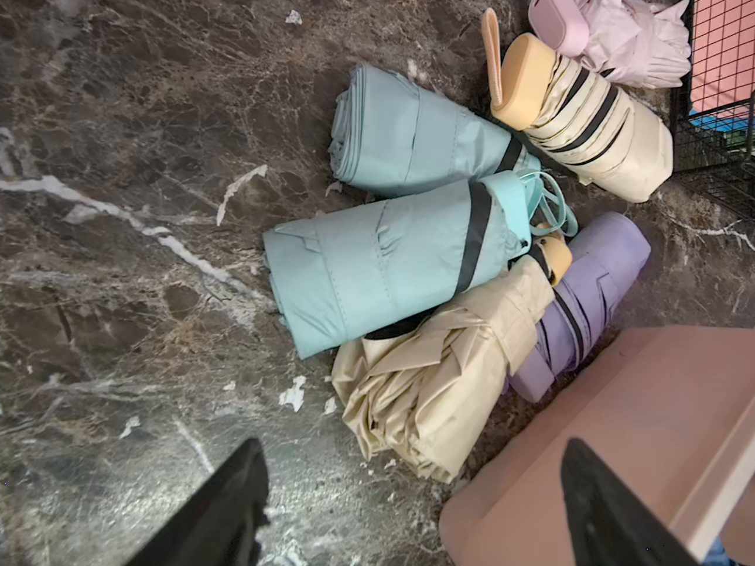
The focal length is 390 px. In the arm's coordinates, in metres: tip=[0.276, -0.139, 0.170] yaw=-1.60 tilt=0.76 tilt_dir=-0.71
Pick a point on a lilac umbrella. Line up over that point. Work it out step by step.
Lilac umbrella: pixel (608, 248)
Going straight down, the gripper lands at: (275, 353)
Gap right in the image ≈ 0.242 m
Gap up in the image ≈ 0.062 m
Image right, in the arm's axes = (cos(yaw), sin(yaw)) = (cos(-1.60), sin(-1.60)) = (-0.029, -1.000)
Image up, in the arm's axes = (-sin(yaw), cos(yaw)) = (1.000, -0.029)
Move = gap right × image right + gap up × image up = 0.242 × (-0.029, -1.000) + 0.062 × (1.000, -0.029) = (0.055, -0.244) m
Target = tip + move = (0.276, -0.139) + (0.055, -0.244) = (0.331, -0.383) m
Distance to move = √(0.055² + (-0.244)²) = 0.250 m
Lined up to begin with (within 0.02 m)? 0.250 ≥ 0.02, so no
